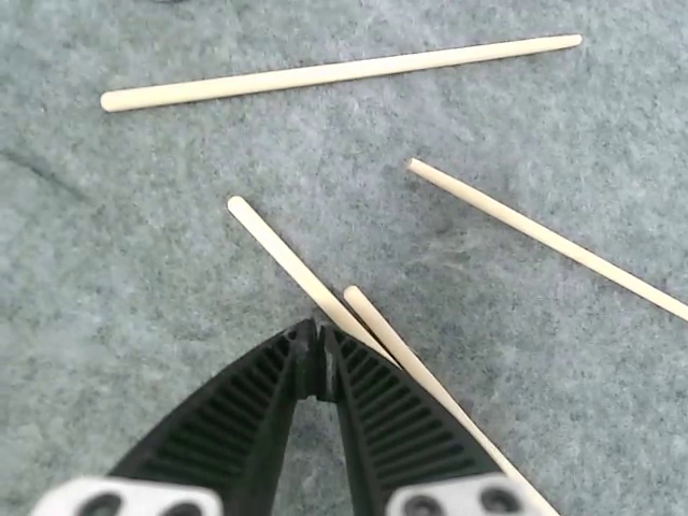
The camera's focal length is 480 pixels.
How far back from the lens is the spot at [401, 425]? 3.7 inches
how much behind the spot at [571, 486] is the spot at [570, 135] 1.3 inches
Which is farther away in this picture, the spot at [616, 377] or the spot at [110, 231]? The spot at [616, 377]
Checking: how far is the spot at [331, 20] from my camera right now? 7.1 inches
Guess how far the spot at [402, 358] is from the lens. 6.3 inches
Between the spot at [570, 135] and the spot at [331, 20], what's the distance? 4.4 inches
